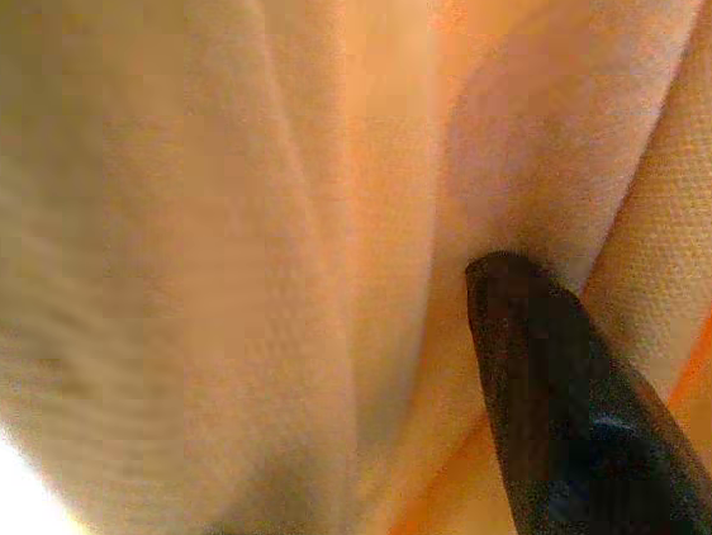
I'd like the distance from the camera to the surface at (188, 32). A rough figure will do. 6 cm.
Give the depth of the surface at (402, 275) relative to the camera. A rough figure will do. 8 cm.
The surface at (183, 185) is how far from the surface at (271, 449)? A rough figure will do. 3 cm.
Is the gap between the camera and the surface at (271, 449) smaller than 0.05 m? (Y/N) N.
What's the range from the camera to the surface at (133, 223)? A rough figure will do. 6 cm.
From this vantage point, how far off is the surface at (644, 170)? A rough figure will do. 7 cm.
